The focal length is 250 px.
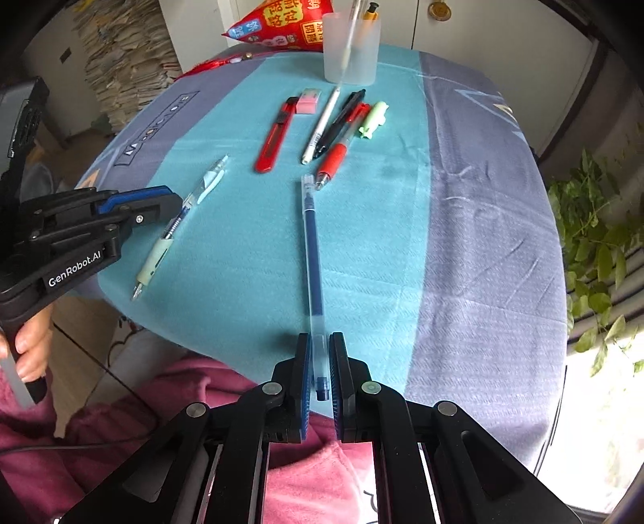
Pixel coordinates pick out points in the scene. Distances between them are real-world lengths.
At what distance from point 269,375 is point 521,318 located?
0.169 meters

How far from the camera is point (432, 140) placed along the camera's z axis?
194 mm

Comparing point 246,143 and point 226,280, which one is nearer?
point 226,280

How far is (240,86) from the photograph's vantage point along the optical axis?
0.253 m

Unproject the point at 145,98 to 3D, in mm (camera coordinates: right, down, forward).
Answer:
(-878, -892, 775)

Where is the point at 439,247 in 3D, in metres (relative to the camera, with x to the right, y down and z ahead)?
(0.080, -0.019, 0.151)

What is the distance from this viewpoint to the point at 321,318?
0.134 meters

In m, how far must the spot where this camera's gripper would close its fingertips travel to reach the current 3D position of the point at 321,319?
0.014

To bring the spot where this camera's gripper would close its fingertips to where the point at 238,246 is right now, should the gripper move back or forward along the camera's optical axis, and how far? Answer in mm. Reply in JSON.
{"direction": "forward", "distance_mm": 27}

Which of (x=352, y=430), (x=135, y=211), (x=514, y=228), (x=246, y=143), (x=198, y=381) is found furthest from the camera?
(x=198, y=381)

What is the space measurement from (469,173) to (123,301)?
303mm

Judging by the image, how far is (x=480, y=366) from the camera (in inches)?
4.70

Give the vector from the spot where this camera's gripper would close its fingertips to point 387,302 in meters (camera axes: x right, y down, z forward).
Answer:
(0.038, -0.021, 0.009)

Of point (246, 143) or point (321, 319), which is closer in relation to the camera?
point (321, 319)

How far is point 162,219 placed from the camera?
13.9 centimetres

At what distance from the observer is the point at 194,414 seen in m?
0.063

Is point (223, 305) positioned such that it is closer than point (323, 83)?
Yes

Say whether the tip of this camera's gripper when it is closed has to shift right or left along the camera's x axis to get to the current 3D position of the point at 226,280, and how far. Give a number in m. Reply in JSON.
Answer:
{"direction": "left", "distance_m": 0.060}

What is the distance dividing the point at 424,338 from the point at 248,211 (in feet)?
0.466

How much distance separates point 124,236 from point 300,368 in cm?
11.1

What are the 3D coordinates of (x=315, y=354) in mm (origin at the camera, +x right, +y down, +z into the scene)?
(-2, 41, 126)

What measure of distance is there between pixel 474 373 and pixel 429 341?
37 mm

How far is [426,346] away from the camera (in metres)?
0.128

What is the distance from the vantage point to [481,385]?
11.4 centimetres

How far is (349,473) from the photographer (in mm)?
220

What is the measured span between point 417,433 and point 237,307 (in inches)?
4.56

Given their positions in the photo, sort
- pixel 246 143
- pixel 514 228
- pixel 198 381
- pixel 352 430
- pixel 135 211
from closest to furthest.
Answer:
pixel 352 430
pixel 135 211
pixel 514 228
pixel 246 143
pixel 198 381
